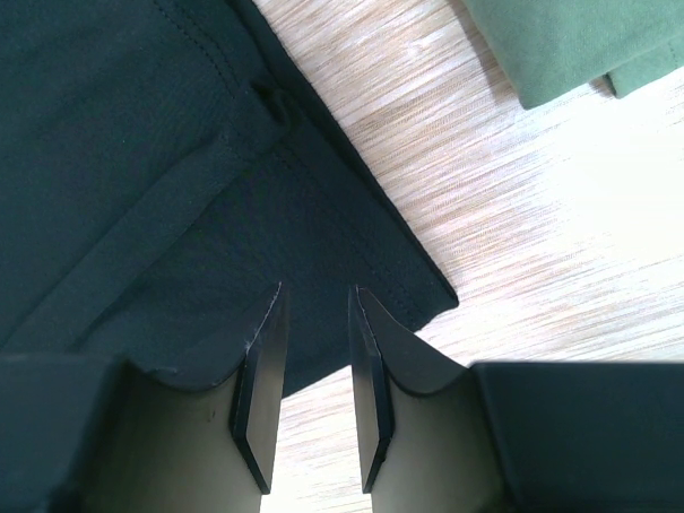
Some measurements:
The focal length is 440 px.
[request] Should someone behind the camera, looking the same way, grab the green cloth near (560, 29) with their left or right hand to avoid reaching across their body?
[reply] right
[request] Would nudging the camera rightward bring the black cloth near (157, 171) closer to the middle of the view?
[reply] no
